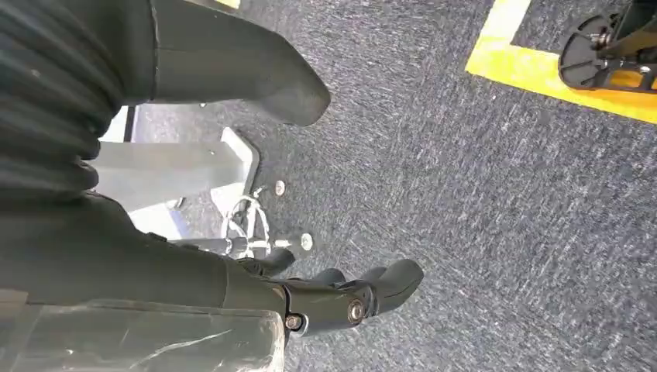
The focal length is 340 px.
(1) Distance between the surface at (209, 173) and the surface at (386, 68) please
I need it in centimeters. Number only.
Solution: 64.4
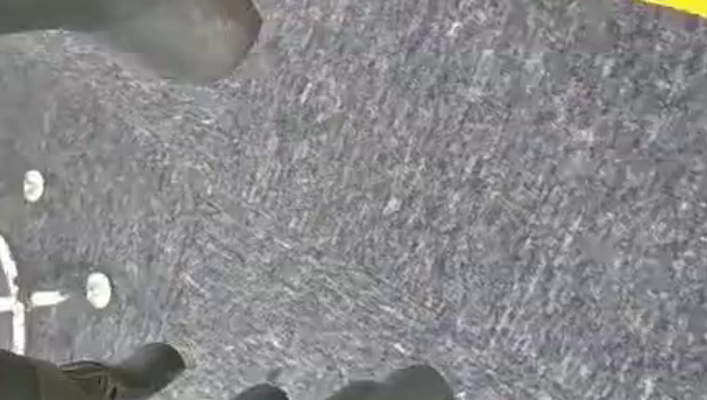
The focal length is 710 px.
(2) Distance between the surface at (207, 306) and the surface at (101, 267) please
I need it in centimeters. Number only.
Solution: 19.0
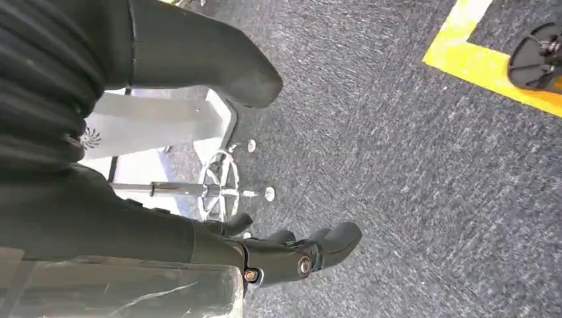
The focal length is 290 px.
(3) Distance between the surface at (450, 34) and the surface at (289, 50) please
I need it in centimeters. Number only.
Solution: 47.0
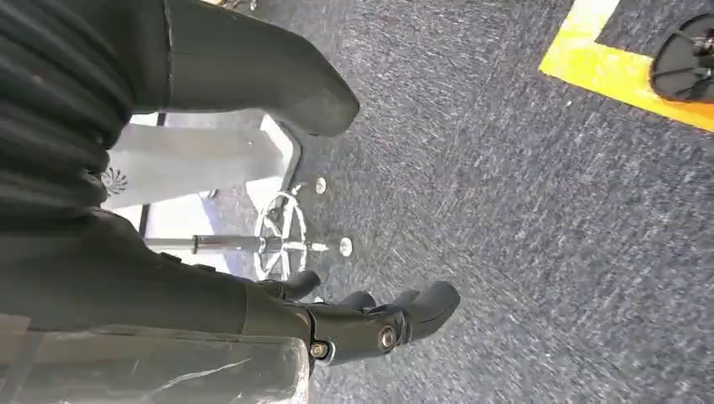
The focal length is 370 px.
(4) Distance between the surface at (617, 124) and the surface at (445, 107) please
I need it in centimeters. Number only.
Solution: 29.3
